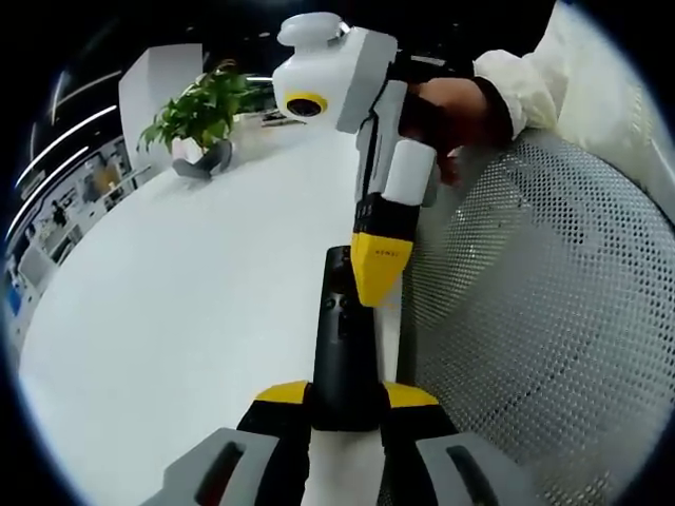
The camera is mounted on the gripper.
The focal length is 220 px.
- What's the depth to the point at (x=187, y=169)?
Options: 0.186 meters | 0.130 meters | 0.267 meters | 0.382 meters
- 0.382 meters
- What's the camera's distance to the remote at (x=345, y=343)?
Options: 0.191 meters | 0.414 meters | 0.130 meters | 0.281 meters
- 0.130 meters
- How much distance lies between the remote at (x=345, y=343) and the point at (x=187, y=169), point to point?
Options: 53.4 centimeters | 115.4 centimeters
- 53.4 centimeters
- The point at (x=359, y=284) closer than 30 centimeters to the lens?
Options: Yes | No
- Yes
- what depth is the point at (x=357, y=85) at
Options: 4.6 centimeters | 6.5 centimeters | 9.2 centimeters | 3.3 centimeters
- 9.2 centimeters
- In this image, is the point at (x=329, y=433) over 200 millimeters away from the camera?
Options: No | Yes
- No
